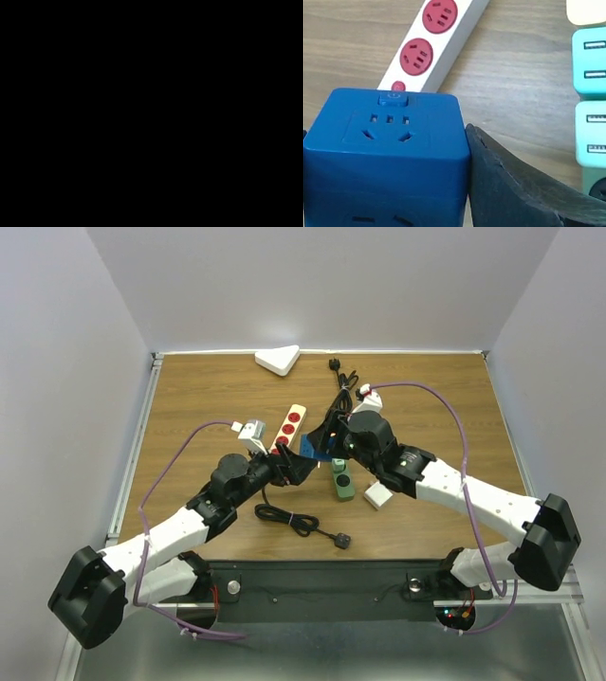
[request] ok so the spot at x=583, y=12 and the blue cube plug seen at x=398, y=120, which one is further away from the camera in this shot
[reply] the spot at x=583, y=12
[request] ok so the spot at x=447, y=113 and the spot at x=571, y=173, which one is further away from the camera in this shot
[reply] the spot at x=571, y=173
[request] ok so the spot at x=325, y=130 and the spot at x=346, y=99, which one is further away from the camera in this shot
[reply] the spot at x=346, y=99
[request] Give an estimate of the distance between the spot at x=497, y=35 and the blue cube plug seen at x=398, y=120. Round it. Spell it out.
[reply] twenty-three centimetres
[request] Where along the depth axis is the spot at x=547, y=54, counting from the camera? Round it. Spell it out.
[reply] thirty-three centimetres
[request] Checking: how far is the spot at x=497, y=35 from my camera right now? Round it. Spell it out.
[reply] thirty-five centimetres
